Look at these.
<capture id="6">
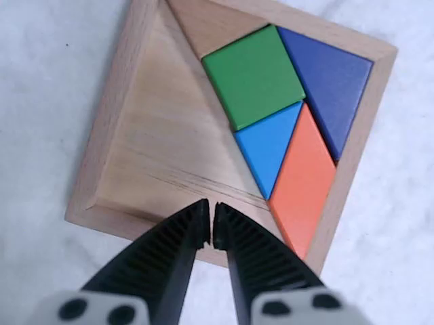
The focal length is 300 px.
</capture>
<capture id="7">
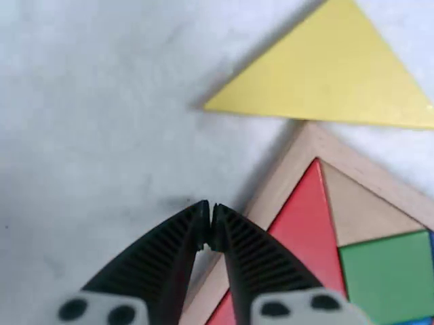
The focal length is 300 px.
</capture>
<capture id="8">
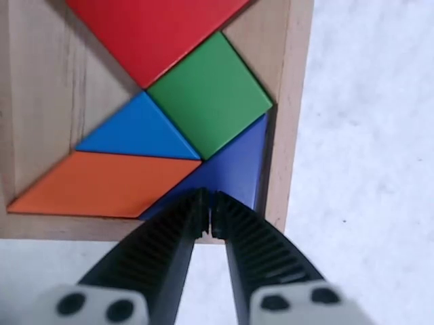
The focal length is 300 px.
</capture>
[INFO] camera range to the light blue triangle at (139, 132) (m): 0.115
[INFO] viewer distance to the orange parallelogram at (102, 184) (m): 0.118
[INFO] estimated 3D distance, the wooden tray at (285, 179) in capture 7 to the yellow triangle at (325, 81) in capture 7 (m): 0.039
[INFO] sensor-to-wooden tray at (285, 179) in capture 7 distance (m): 0.118
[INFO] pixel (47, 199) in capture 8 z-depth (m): 0.116
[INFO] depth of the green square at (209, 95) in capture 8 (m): 0.115
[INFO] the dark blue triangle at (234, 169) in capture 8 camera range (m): 0.123
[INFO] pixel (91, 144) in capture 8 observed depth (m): 0.114
